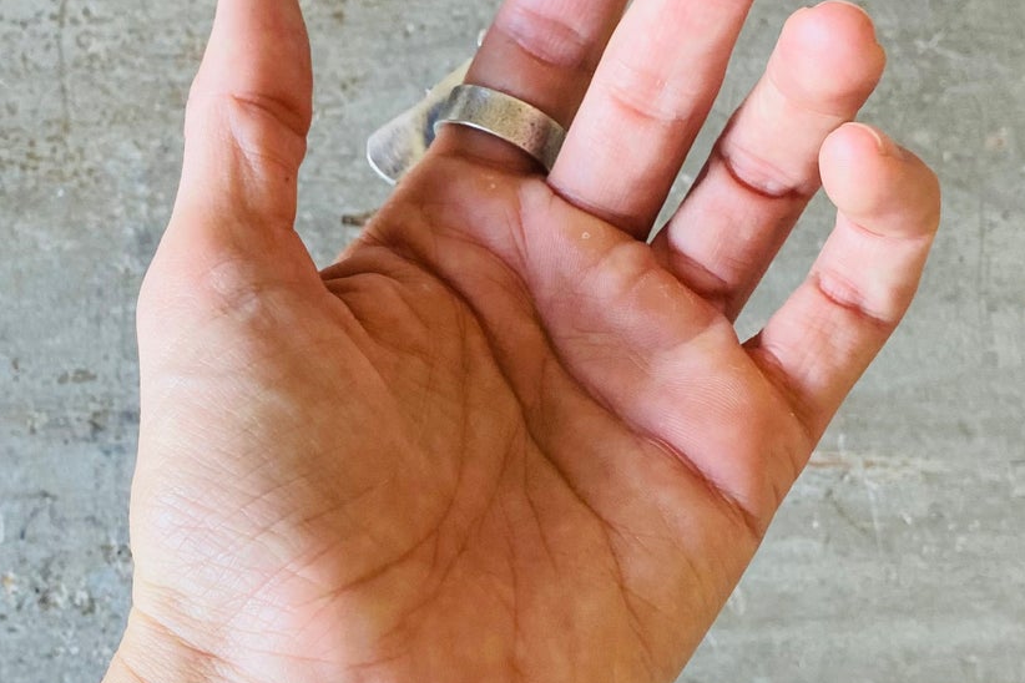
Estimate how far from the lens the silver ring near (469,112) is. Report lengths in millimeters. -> Looks like 301 millimeters.
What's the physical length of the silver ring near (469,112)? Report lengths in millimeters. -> I'd guess 33 millimeters.
